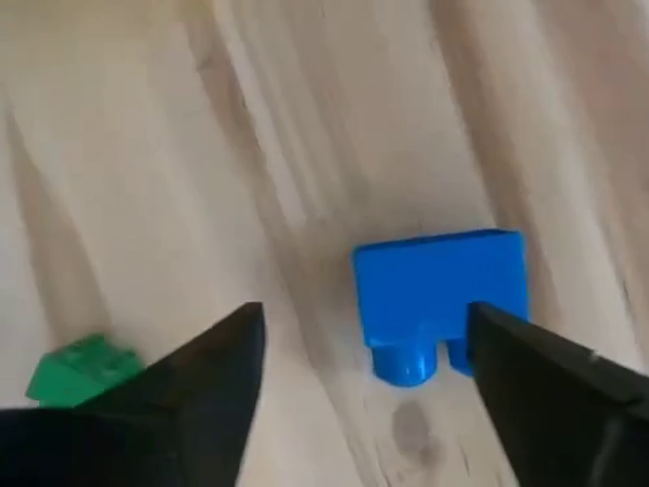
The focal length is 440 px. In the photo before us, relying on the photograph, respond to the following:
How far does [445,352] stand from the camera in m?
0.198

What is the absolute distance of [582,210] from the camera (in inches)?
7.51

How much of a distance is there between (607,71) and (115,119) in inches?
8.60

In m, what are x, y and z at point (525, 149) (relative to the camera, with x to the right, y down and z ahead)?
(0.088, -0.041, 0.190)

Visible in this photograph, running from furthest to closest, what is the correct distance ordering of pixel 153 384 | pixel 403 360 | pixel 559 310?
pixel 559 310
pixel 403 360
pixel 153 384

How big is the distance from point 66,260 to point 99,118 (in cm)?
6.8

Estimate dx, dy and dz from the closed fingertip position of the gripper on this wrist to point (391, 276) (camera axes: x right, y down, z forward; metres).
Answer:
(0.014, -0.007, 0.058)

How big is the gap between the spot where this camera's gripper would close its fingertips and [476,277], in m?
0.071

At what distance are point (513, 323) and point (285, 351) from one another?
130 mm

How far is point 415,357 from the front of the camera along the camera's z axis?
17.2 centimetres

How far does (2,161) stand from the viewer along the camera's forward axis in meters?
0.205

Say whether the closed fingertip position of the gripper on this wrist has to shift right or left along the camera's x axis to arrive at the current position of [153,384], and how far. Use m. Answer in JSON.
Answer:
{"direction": "left", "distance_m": 0.037}

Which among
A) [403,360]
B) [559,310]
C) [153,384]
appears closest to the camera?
[153,384]

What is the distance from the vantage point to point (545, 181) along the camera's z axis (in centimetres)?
19.1

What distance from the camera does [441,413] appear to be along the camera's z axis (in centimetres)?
20.0

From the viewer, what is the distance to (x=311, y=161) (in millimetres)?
198

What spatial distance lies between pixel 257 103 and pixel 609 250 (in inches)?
6.66

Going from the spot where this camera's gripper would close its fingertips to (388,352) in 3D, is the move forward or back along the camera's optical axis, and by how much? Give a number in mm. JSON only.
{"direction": "forward", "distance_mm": 64}

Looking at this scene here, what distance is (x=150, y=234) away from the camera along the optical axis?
0.665 ft

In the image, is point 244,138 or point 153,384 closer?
point 153,384

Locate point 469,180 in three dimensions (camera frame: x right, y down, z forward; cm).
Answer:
(6.4, -2.8, 19.3)

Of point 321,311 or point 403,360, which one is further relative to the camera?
point 321,311

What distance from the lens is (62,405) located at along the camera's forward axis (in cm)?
17.9

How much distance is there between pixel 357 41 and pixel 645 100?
12.7 centimetres

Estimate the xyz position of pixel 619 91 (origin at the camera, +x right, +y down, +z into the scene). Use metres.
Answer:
(0.127, -0.065, 0.186)

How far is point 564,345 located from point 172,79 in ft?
0.620

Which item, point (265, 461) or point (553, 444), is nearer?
point (553, 444)
